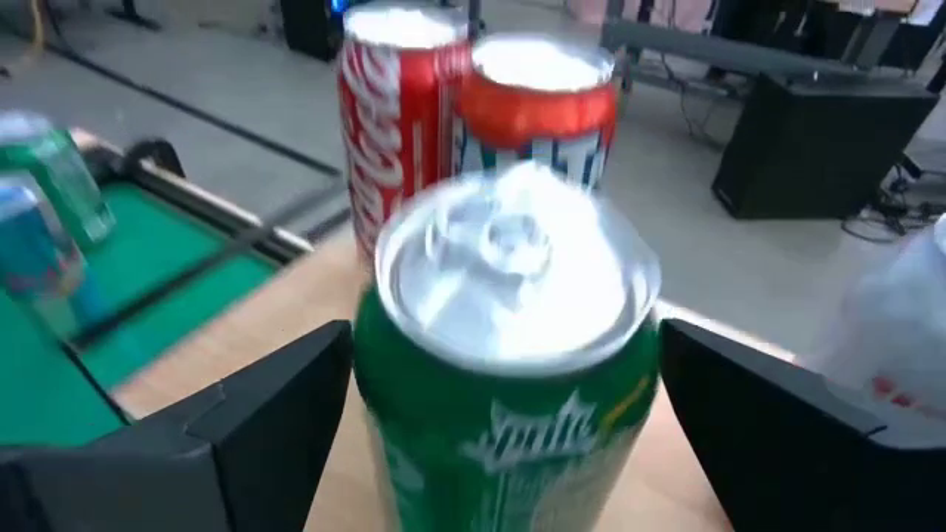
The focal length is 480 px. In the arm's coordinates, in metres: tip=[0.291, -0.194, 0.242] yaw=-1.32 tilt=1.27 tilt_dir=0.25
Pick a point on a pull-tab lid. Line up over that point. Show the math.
Pull-tab lid: pixel (509, 254)
Going straight down, the gripper lands at: (516, 344)
Gap right in the image ≈ -0.004 m
Gap up in the image ≈ -0.007 m (measured in the arm's xy plane; from this camera angle, the point appears above the landing spot)
Image right, in the arm's axes = (cos(yaw), sin(yaw)) = (cos(-1.32), sin(-1.32)) = (0.248, -0.969)
Image up, in the arm's axes = (-sin(yaw), cos(yaw)) = (0.969, 0.248)
Move = gap right * image right + gap up * image up = -0.004 * (0.248, -0.969) + (-0.007) * (0.969, 0.248) = (-0.008, 0.002) m
Goal = tip + move = (0.291, -0.194) + (-0.008, 0.002) = (0.283, -0.192) m
Distance to move = sqrt((-0.008)^2 + 0.002^2) = 0.008 m
Lined up already (within 0.02 m)? 0.008 < 0.02, so yes
